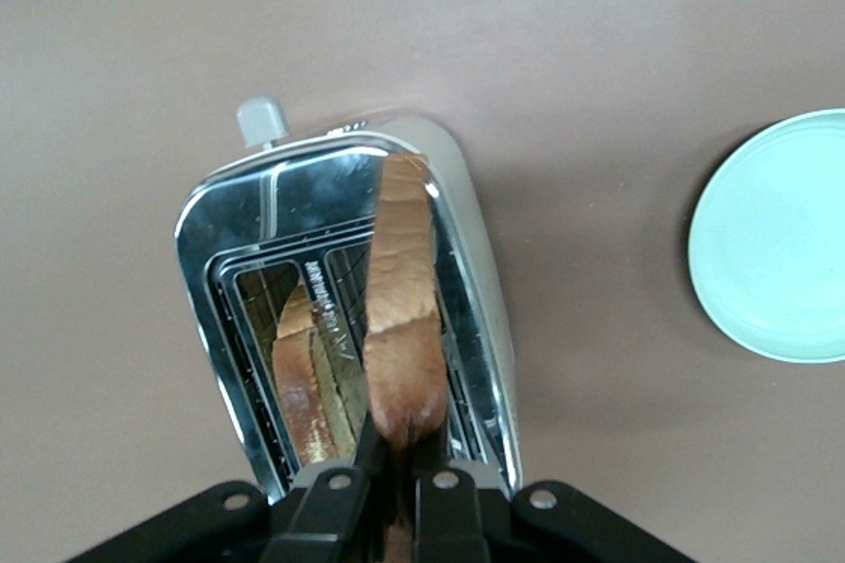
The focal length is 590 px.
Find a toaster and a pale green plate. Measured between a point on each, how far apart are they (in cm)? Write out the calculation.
Toaster: pixel (276, 222), depth ≈ 29.3 cm
Pale green plate: pixel (805, 234), depth ≈ 45.2 cm
Difference across the image ≈ 36.6 cm
Depth difference = 45.2 − 29.3 = 15.9 cm
Straight-line distance = √(difference across the image² + depth difference²) = √(36.6² + 15.9²) = 39.9 cm
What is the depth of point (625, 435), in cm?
50.7
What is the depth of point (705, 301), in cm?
45.2
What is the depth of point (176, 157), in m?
0.478
